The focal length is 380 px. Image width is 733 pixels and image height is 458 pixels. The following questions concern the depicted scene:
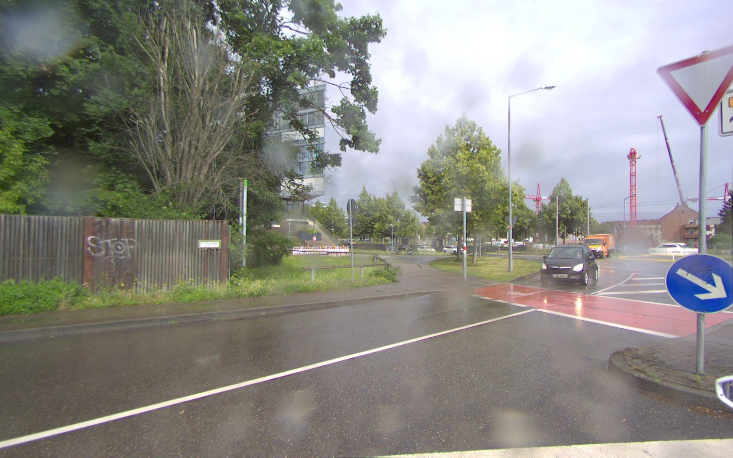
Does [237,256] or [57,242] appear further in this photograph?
[237,256]

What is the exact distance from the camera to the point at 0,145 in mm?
9617

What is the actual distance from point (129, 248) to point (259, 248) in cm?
1505

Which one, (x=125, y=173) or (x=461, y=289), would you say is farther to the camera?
(x=461, y=289)

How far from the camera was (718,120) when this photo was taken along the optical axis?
682 centimetres

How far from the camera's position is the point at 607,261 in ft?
14.0

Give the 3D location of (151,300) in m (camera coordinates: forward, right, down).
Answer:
(9.21, -5.33, 1.62)

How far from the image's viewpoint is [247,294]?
34.3 feet

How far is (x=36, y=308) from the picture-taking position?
7.90 metres

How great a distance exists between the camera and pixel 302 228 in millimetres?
56669

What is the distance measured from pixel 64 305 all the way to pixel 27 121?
5.91 meters

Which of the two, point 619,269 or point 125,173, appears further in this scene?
point 125,173

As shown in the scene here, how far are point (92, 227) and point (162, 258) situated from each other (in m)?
1.67

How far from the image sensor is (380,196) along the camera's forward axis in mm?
79316

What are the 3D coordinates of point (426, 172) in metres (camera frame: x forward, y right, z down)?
(33.38, 5.11, -5.09)

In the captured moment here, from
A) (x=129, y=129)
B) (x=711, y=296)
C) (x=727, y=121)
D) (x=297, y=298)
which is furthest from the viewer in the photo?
(x=129, y=129)

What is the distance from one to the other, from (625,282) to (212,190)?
12592mm

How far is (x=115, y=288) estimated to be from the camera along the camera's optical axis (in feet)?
30.3

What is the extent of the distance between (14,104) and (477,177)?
953 inches

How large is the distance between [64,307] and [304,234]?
140ft

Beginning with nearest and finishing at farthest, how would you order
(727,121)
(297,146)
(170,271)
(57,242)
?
(727,121) → (57,242) → (170,271) → (297,146)

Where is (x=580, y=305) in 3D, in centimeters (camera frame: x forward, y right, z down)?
(902, 508, 169)

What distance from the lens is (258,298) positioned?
408 inches
